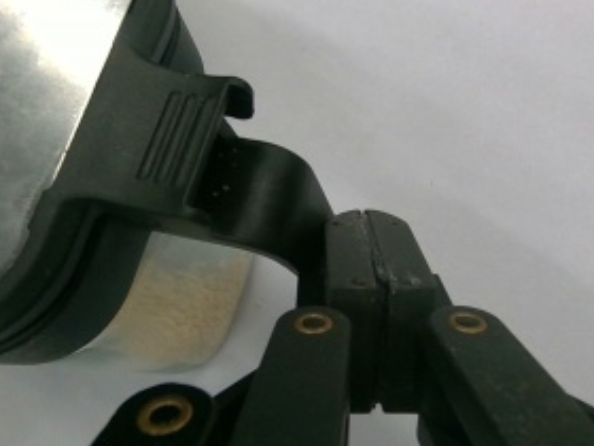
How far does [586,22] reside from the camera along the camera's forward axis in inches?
6.36

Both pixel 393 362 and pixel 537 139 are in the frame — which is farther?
pixel 537 139

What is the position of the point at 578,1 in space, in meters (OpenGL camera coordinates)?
(0.105, 0.083, -0.165)

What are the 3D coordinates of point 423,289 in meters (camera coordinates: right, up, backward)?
(0.021, -0.011, -0.076)

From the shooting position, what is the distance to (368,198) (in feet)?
0.505

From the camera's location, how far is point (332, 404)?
2.16 inches

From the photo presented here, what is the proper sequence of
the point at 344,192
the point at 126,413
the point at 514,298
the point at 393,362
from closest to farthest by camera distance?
the point at 126,413, the point at 393,362, the point at 514,298, the point at 344,192

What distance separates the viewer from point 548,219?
0.140 meters

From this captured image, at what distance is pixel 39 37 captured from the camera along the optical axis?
0.085 m

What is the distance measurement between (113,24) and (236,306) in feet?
0.310

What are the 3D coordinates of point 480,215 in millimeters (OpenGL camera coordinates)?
(59, 2, -144)

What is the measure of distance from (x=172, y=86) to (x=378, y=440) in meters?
0.109

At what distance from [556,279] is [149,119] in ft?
0.404

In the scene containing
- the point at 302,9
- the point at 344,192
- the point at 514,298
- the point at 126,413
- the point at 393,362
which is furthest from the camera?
the point at 302,9

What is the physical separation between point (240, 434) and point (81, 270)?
0.039m

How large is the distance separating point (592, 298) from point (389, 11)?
0.416 ft

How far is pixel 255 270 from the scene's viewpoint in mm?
152

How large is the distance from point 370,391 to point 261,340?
0.068 m

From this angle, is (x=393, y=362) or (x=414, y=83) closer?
(x=393, y=362)

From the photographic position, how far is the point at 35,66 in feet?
0.276

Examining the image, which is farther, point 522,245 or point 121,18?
point 522,245

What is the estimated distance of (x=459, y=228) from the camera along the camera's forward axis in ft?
0.474

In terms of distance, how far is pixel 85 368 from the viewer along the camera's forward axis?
152 millimetres
